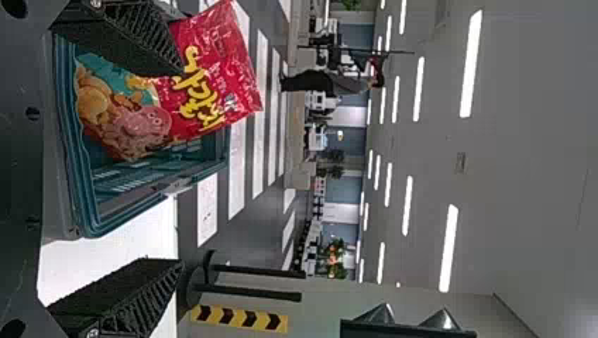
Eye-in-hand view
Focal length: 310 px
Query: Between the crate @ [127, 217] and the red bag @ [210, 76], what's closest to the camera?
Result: Pretty sure it's the crate.
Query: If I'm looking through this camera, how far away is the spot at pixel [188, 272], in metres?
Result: I'd estimate 2.399 metres.
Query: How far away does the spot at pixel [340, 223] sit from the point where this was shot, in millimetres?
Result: Roughly 14146 millimetres.
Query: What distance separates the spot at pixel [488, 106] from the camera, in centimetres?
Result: The depth is 331.1 centimetres.
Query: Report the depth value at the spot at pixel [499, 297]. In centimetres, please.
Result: Approximately 283.3 centimetres.
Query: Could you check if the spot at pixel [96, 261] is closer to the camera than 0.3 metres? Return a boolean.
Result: False
